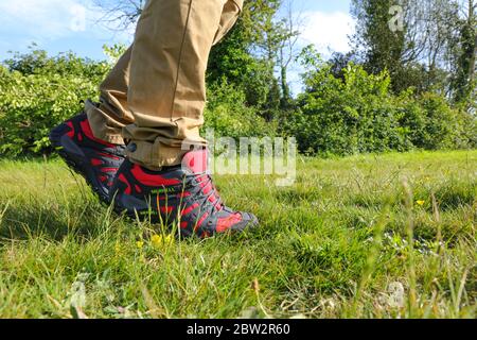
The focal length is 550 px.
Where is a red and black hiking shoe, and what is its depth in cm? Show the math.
Location: (177, 198)
Edges: (115, 180), (258, 221)
Size in pixels = sqrt((258 - 115)^2 + (221 - 180)^2) = 149 px
Actual size: about 28.0 cm
Distance = focal length * actual size / size in pixels = 550 * 28.0 / 149 = 103.4 cm
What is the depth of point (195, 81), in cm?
100.7
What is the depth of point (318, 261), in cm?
91.1
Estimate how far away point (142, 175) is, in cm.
102.8
